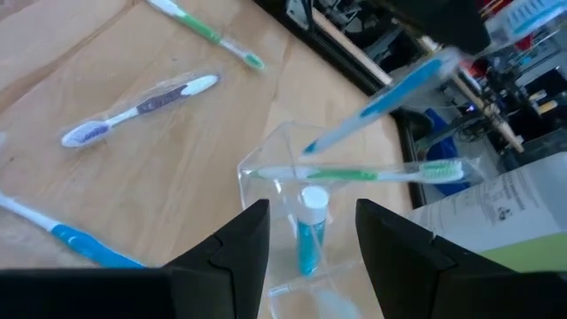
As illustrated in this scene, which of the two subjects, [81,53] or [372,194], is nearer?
[81,53]

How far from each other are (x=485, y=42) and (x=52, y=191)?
273 millimetres

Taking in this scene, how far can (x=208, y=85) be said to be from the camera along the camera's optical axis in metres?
0.313

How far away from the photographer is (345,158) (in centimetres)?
42.2

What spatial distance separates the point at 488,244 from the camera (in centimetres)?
24.9

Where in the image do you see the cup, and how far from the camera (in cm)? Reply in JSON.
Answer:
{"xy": [257, 177], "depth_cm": 29.4}

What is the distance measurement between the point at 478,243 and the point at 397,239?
0.236 m

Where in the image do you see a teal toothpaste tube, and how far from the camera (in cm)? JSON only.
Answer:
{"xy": [309, 235], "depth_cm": 22.8}

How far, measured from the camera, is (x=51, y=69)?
21.8cm

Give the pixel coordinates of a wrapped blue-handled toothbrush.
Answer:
[389, 97]

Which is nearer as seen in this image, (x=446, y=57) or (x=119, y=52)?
(x=446, y=57)

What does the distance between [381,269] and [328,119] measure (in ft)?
1.226

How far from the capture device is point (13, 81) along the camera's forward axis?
198 millimetres

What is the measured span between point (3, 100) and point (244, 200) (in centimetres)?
18.6

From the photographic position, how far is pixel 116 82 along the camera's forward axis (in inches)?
9.72

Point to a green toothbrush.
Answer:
[381, 173]

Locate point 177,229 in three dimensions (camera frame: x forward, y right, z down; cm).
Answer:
(22.0, -8.2, 5.2)

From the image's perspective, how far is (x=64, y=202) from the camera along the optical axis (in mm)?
183

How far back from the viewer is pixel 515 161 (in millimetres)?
3095

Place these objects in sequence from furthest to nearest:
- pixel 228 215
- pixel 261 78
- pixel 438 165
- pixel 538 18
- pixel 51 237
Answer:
pixel 261 78, pixel 228 215, pixel 438 165, pixel 51 237, pixel 538 18

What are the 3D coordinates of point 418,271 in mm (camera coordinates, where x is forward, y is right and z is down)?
(66, 31, 25)
